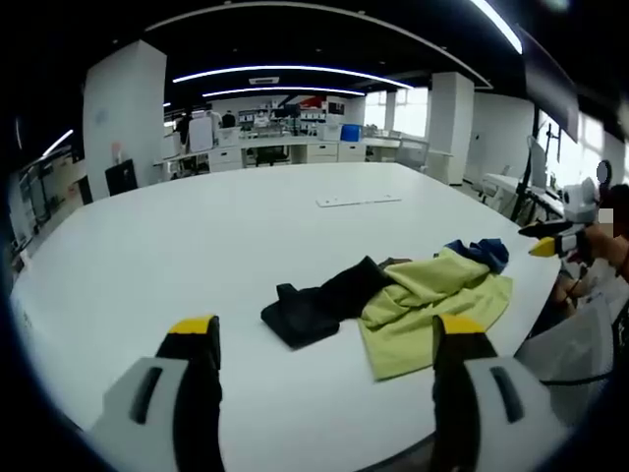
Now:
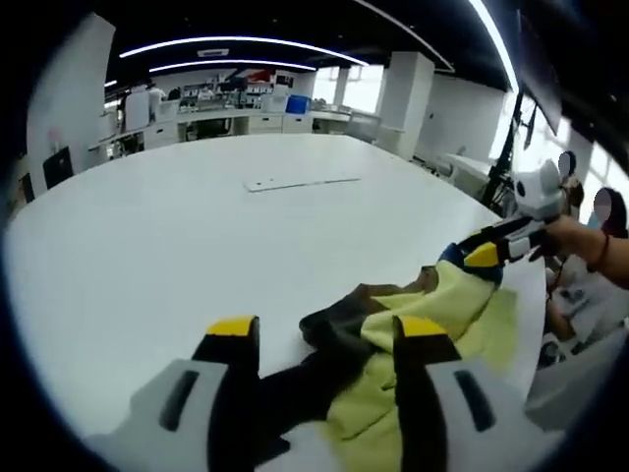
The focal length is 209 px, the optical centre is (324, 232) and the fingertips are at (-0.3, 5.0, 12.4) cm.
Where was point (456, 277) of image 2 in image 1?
[450, 254]
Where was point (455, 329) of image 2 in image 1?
[446, 286]
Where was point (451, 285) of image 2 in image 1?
[443, 257]
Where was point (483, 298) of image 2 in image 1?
[473, 272]
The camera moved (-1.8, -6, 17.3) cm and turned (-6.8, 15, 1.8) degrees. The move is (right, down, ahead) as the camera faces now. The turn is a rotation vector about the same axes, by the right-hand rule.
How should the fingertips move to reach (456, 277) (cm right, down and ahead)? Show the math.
In image 1: (450, 254)
Lens distortion: large, but it mostly cancels out here
Corrected for the turn = (450, 254) rotated by (6.8, -15, -1.8) degrees = (384, 225)
Shift in x = 384 - 456 = -72 px
Pixels from centre = 384 - 324 = 60 px
Depth = (focal length · move right - pixels from centre · move ahead) / shift = (209 · (-1.8) - 60 · 17.3) / (-72) = (-376.2 - 1038) / (-72) = -1414.2 / (-72) = 19.6 cm
Right of the camera ≈ 14.9 cm
Down from the camera ≈ 5.1 cm
Offset = (right, down, depth) - fingertips = (14.9, 5.1, 19.6) - (-0.3, 5.0, 12.4) = (15.2, 0.1, 7.2) cm
Between the fingers? no
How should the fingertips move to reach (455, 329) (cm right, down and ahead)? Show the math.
In image 1: (446, 286)
Lens distortion: too large to triangulate
Depth by eye ≈ 17.7 cm
Right of the camera ≈ 14.5 cm
Down from the camera ≈ 10.7 cm
Offset = (right, down, depth) - fingertips = (14.5, 10.7, 17.7) - (-0.3, 5.0, 12.4) = (14.8, 5.7, 5.3) cm
Between the fingers? no
